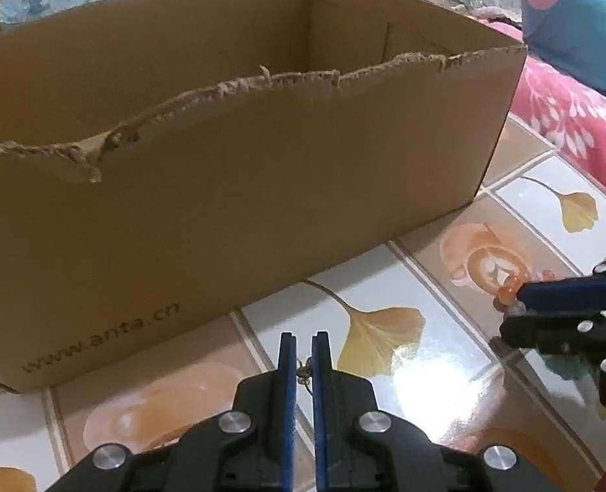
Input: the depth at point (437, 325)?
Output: 0.185 metres
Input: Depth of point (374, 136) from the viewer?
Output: 0.154 metres
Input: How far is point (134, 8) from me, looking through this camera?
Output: 0.244 metres
